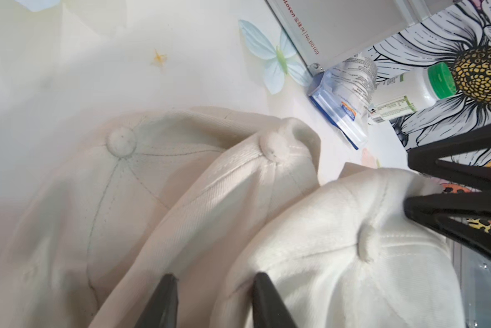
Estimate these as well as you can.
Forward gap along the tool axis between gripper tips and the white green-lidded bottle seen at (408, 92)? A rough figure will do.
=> 27 centimeters
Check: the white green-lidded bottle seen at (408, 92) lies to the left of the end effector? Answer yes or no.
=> no
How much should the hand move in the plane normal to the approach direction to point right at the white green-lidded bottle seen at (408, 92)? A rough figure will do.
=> right: 24 centimeters / down: 3 centimeters
